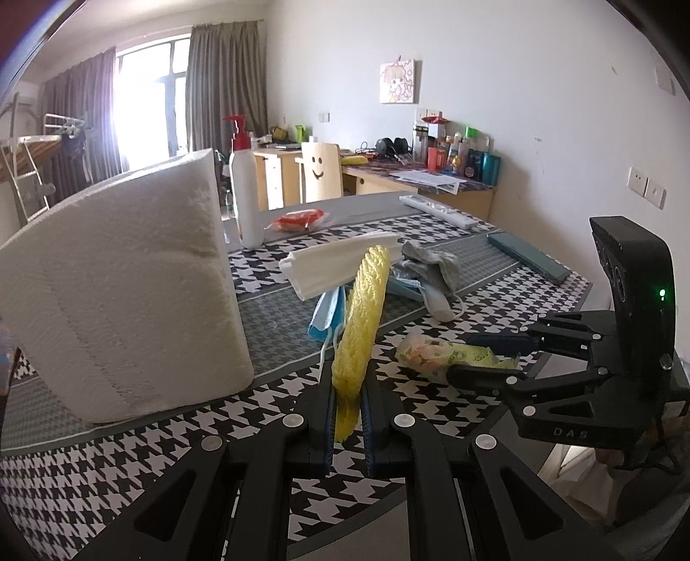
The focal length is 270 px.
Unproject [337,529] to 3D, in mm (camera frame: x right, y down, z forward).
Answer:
(-6, 129, 109)

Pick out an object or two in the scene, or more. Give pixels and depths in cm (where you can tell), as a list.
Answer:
- table (509, 276): 33.7 cm
- crumpled grey cloth (431, 263): 27.4 cm
- white pump bottle (246, 194): 32.5 cm
- yellow foam net sleeve (364, 311)

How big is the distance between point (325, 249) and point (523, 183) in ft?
3.764

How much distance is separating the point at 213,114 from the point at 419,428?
3894 millimetres

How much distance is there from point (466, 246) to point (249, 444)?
43.3cm

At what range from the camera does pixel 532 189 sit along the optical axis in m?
0.877

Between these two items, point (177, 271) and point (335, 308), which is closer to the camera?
point (177, 271)

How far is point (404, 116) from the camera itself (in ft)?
4.221

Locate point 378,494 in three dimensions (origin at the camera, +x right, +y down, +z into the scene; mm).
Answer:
(19, 116, 127)

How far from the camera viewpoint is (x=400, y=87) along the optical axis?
119.2 cm

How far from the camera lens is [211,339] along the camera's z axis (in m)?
0.144

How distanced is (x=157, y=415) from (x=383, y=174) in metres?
0.968

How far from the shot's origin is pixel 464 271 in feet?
1.111

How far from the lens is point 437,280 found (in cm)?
27.8

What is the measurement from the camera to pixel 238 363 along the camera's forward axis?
165 millimetres

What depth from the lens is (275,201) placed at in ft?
6.317

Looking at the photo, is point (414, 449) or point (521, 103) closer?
point (414, 449)

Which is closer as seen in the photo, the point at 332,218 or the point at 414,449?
the point at 414,449
